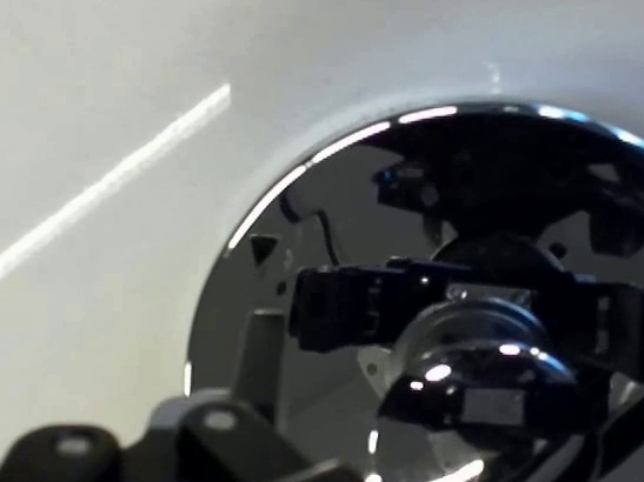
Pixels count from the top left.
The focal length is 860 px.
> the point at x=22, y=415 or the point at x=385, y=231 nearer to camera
point at x=385, y=231
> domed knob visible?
yep
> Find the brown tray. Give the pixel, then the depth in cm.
not found
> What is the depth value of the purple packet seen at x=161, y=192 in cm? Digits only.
no purple packet visible
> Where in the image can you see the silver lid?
x=324, y=195
